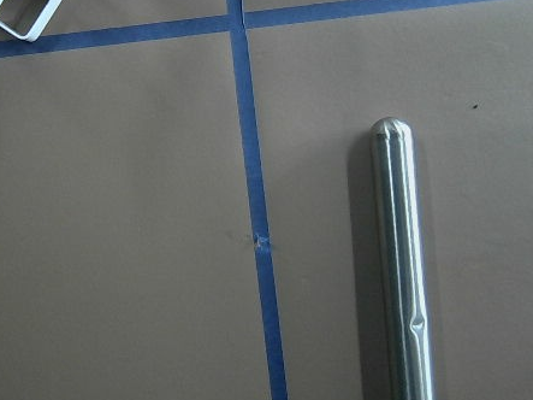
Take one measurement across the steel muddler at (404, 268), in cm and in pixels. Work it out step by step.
True span ≈ 2.3 cm
Endpoints: (382, 270), (423, 267)
Span in the image = √((423 - 382)² + (270 - 267)²) = 41 px
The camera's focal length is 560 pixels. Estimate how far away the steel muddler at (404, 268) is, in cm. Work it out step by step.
Distance from the camera = focal length × true span / span in the image = 560 × 2.3 / 41 = 31.4 cm
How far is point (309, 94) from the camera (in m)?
0.337
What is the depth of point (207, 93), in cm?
33.8
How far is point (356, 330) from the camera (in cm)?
34.3
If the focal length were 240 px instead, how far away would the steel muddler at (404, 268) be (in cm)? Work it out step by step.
Distance from the camera = focal length × true span / span in the image = 240 × 2.3 / 41 = 13.5 cm
